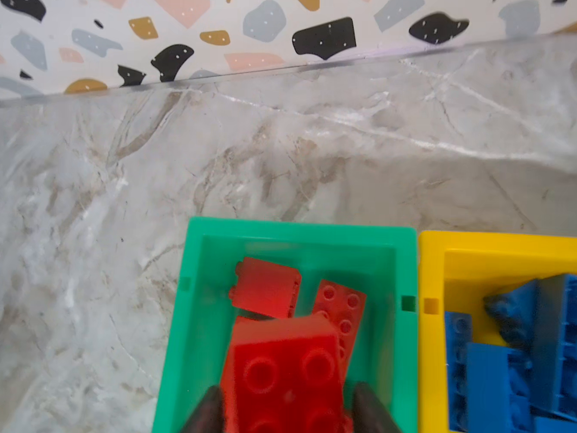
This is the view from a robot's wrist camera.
Break down the path from the hand to the smooth yellow bin located at column 469, row 265 into its three gripper-frame parts.
a. 3.8 in left, 0.2 in up and 2.6 in forward
b. 3.8 in right, 0.2 in up and 2.6 in forward
b. 3.8 in right, 0.2 in up and 2.6 in forward
